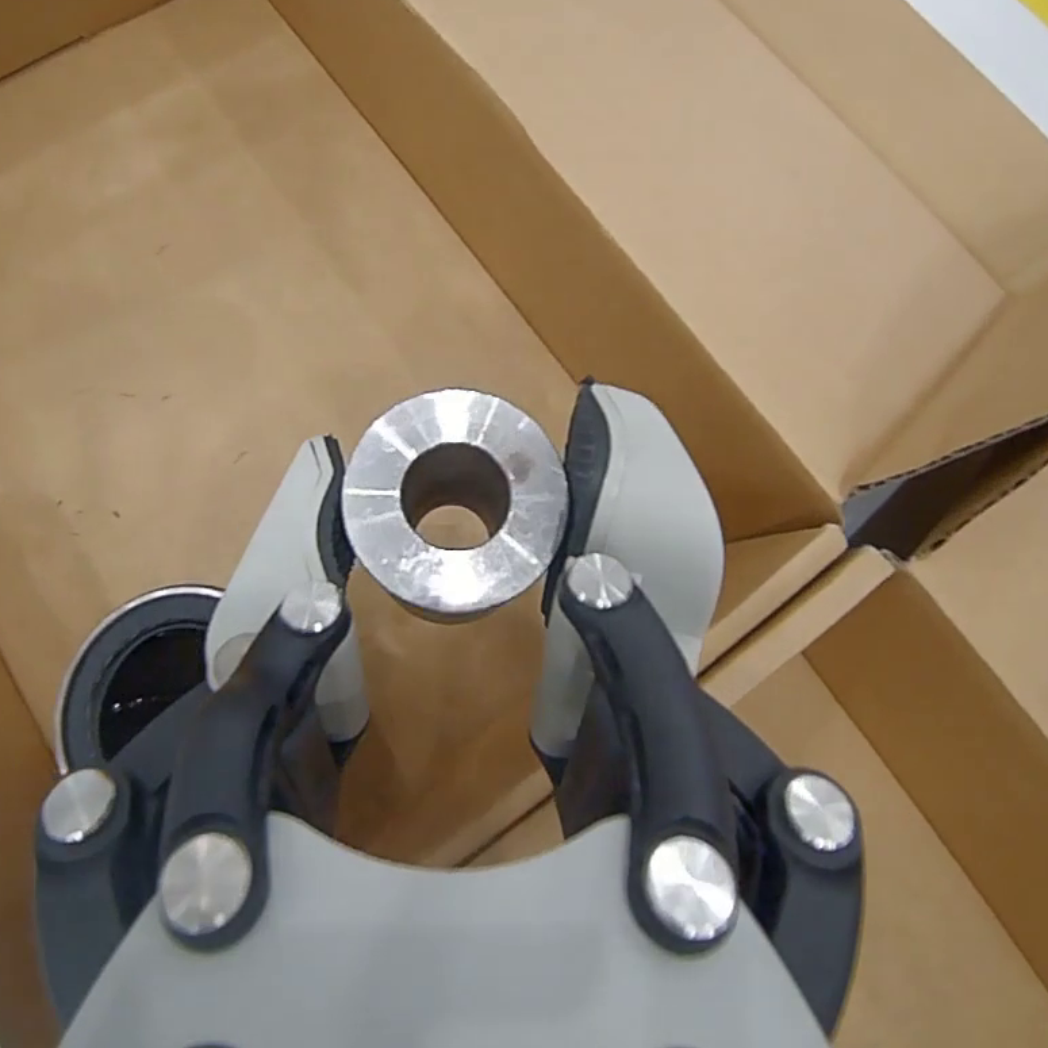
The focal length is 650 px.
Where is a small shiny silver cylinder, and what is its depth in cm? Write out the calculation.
Position in the image: (453, 444)
Edge pixels: (375, 421), (535, 581)
Apparent size = sqrt((535 - 375)**2 + (581 - 421)**2) = 226 px
Real size ~ 3.9 cm
Distance from the camera = focal length * real size / apparent size = 650 * 3.9 / 226 = 11.2 cm
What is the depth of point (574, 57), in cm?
20.3
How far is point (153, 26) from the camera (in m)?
0.255
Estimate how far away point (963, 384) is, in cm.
18.1
